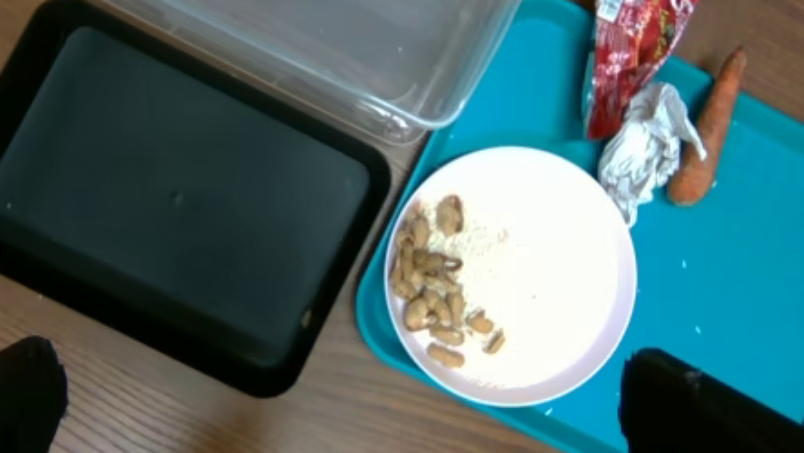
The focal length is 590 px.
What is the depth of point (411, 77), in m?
0.446
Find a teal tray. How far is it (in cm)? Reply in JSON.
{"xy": [750, 260], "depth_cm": 45.9}
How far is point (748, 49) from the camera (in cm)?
47.3
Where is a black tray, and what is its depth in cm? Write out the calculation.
Pixel: (147, 189)
Edge pixels: (98, 320), (221, 74)
Size in the image = √((221 − 98)² + (320 − 74)²) = 275 px
Real size ≈ 19.8 cm
Depth = focal length × real size ÷ size in the image = 590 × 19.8 ÷ 275 = 42.5 cm
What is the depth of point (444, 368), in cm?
43.0
